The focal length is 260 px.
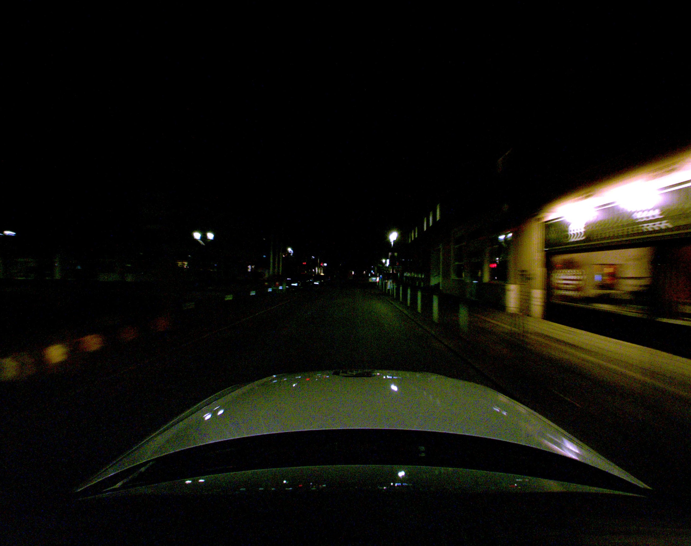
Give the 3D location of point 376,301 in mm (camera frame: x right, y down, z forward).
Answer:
(1460, 1647, 14555)

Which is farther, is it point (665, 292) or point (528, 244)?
point (528, 244)

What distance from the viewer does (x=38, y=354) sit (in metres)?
4.32

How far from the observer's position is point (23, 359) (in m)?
4.15

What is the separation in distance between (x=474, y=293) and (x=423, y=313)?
640 cm

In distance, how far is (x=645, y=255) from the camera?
5222 millimetres

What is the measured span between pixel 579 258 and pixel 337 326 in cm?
773

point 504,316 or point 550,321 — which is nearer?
point 550,321

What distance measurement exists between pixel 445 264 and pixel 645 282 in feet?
46.4

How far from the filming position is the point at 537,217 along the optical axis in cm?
855

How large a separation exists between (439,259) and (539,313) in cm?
1554

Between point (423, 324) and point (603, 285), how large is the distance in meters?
5.88

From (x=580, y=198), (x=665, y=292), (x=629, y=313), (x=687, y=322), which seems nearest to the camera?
(x=687, y=322)

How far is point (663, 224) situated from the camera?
183 inches

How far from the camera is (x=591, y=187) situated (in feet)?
21.6

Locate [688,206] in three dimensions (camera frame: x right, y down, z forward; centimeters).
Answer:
(568, -108, 435)

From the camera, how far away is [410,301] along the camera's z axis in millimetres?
13773

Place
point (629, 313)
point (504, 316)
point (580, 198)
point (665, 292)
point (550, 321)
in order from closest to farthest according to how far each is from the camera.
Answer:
1. point (665, 292)
2. point (629, 313)
3. point (580, 198)
4. point (550, 321)
5. point (504, 316)

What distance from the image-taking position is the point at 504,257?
1102 centimetres

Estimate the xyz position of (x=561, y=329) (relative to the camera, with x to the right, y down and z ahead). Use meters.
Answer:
(5.56, 1.51, 6.80)

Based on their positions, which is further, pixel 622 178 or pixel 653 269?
pixel 622 178

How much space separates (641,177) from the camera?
5373 millimetres

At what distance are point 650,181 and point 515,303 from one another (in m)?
5.44
